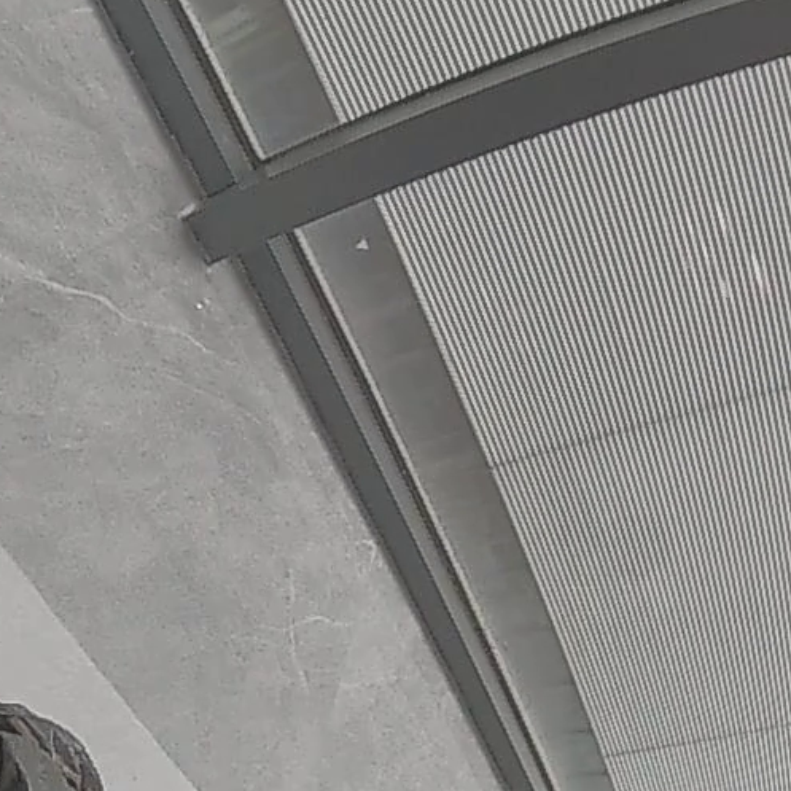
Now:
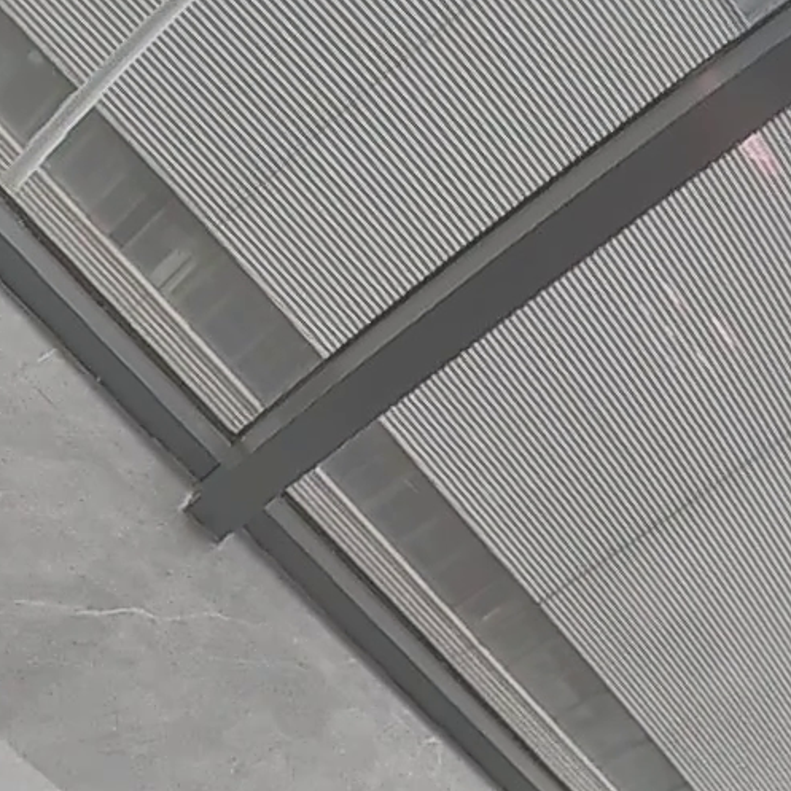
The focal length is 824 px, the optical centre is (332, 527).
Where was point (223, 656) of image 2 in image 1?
[181, 380]
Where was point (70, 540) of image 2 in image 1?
[51, 203]
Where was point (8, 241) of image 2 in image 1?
out of view
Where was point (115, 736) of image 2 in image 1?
[41, 422]
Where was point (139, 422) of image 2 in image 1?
[160, 114]
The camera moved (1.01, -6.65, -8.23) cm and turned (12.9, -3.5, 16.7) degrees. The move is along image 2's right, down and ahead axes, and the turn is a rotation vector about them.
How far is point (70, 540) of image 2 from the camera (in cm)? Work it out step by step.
In image 1: (51, 203)
Lens distortion: too large to triangulate
Depth by eye ≈ 83.1 cm
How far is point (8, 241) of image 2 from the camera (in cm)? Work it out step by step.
In image 1: out of view, so can't triangulate
Depth by eye ≈ 98.8 cm
